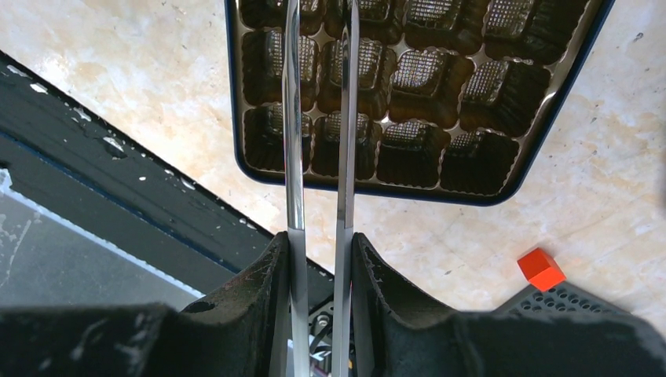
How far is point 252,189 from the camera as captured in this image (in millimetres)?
299

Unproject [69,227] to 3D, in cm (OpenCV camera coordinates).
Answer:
(-25.6, 3.5, 32.5)

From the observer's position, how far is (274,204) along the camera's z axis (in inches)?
12.08

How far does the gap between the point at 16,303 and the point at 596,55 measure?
24.30 inches

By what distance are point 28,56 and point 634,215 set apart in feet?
1.642

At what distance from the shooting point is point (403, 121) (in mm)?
208

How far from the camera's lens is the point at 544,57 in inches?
7.24

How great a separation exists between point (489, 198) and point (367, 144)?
8.9cm

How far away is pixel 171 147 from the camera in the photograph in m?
0.278

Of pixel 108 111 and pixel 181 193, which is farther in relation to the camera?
pixel 181 193

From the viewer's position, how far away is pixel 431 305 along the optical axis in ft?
0.241

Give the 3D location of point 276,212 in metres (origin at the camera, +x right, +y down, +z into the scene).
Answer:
(-0.052, 0.020, 0.311)

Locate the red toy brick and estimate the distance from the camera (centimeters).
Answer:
[539,269], 30.8 centimeters

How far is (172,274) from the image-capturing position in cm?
35.8

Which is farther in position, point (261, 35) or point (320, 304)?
point (320, 304)

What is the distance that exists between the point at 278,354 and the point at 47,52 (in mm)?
281

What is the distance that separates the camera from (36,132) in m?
0.273

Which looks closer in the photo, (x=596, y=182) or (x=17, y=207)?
(x=596, y=182)
